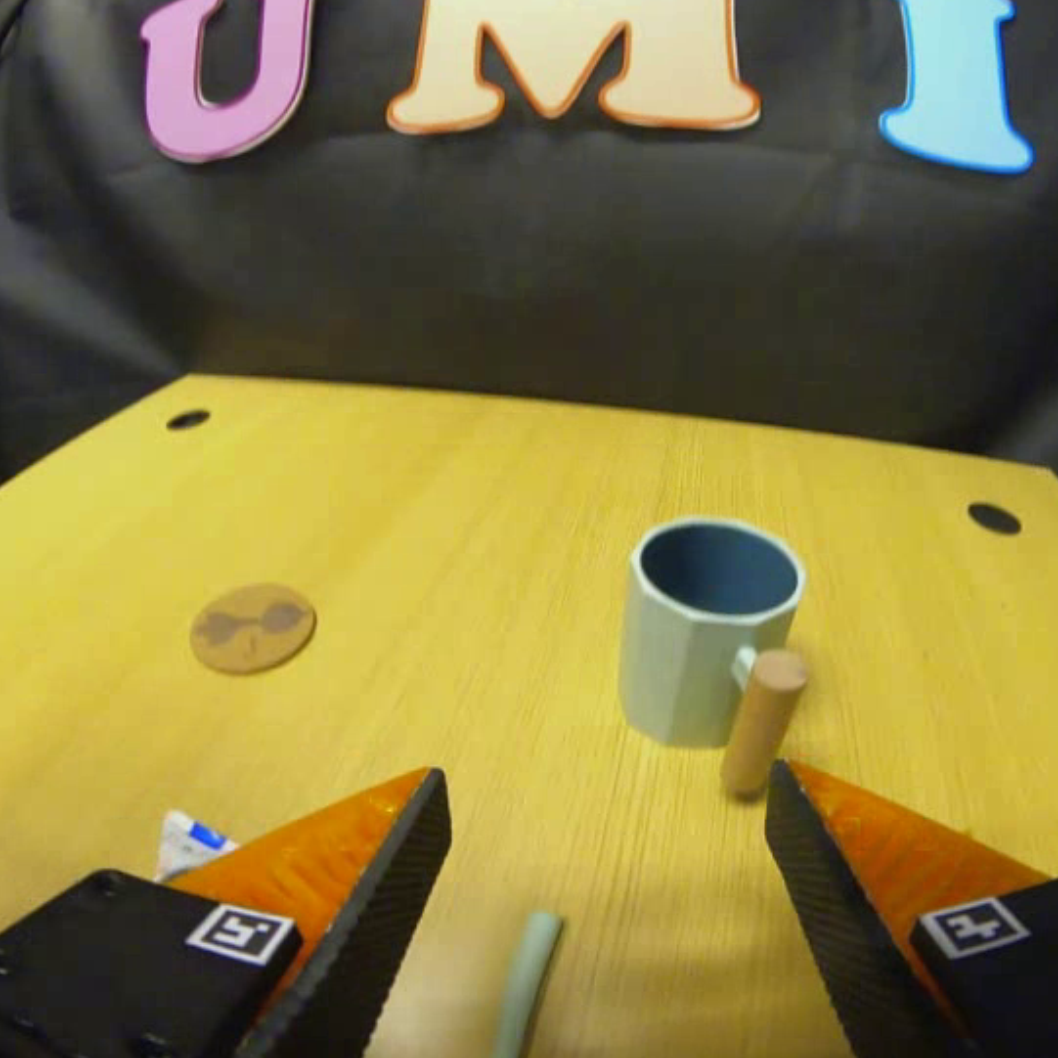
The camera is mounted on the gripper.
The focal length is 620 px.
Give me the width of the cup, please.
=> about 7.0 centimetres
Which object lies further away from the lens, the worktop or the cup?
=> the worktop
